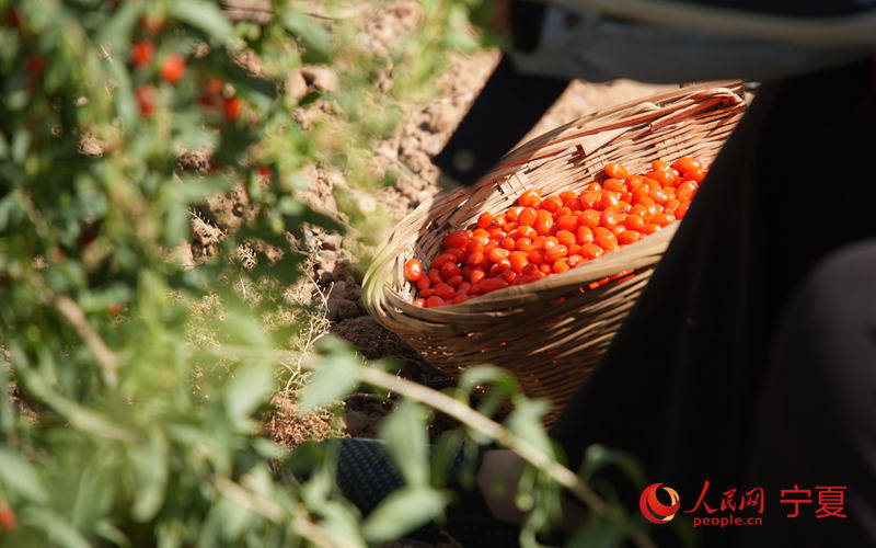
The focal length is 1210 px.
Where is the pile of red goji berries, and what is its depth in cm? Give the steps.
Pixel: (555, 231)
Endpoints: (417, 284), (704, 174)
Span in the image = sqrt((704 - 417)^2 + (284 - 174)^2) = 307 px
Physical span: about 24.0 cm
Distance from the camera = focal length * physical span / span in the image = 1210 * 24.0 / 307 = 94.6 cm
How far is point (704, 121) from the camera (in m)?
0.999
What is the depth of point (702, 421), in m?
0.633
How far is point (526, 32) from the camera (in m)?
0.543
